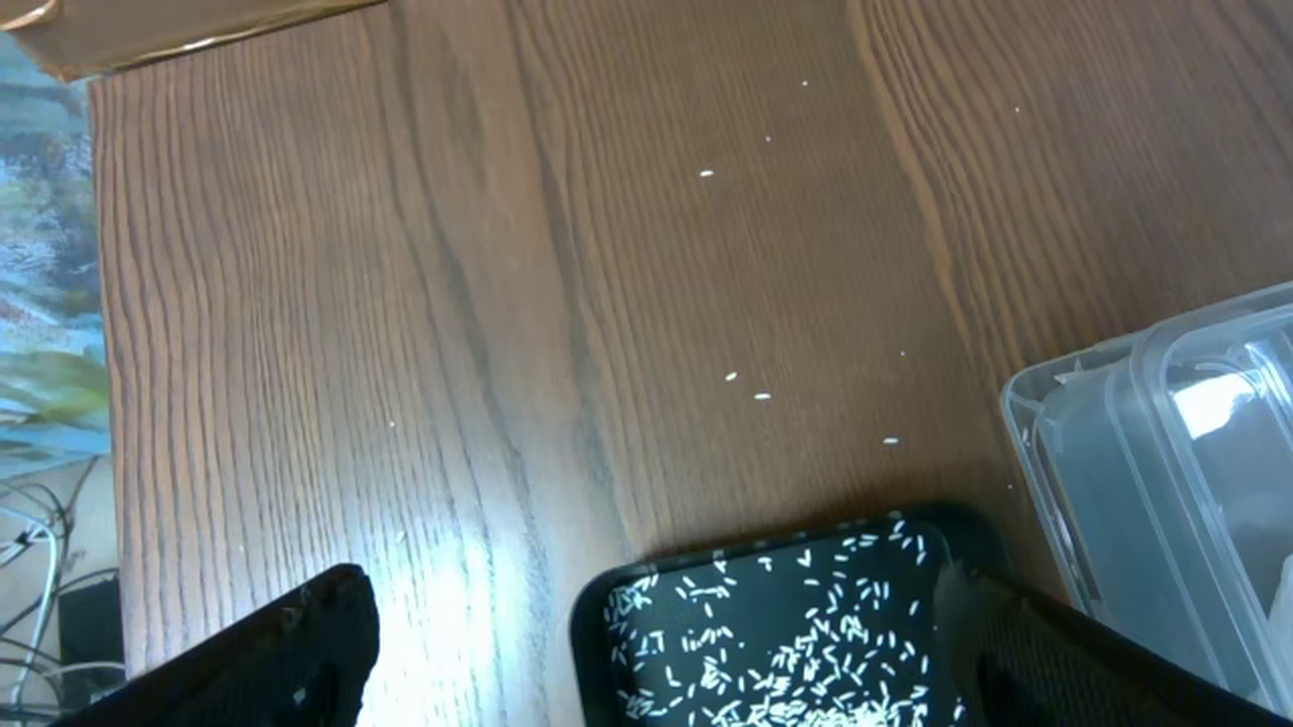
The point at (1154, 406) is 4 inches above the table.
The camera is 13 inches above the table.
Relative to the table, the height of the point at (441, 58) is 0 inches.
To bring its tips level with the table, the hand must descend 9 inches.
